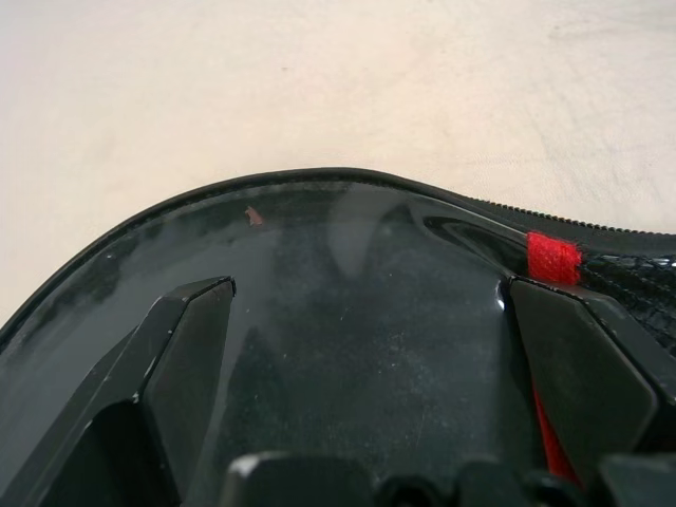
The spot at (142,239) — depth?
13.2 centimetres
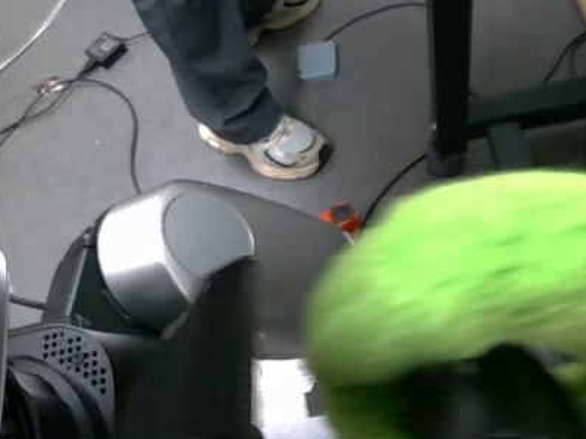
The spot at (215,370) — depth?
6.7 centimetres
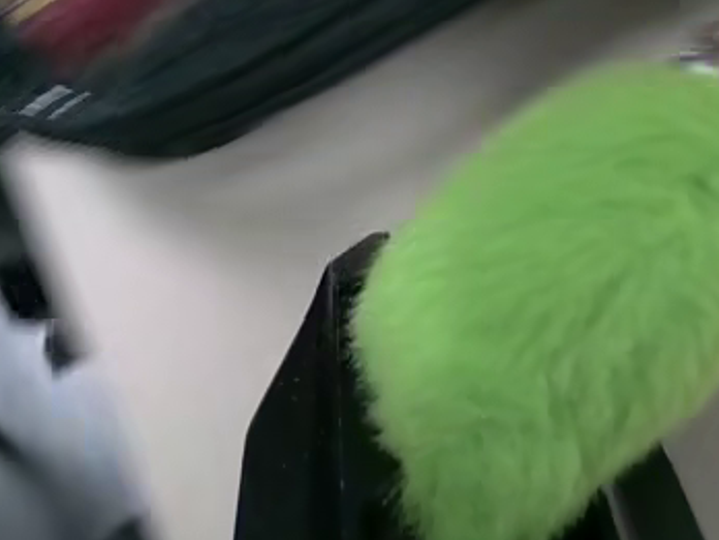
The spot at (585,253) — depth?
6.1 centimetres
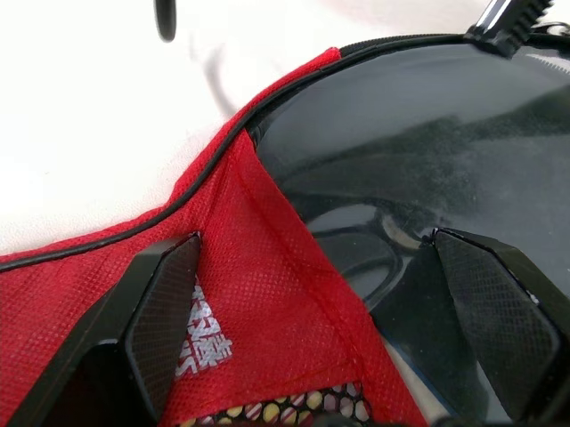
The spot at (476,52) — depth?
13.6 centimetres
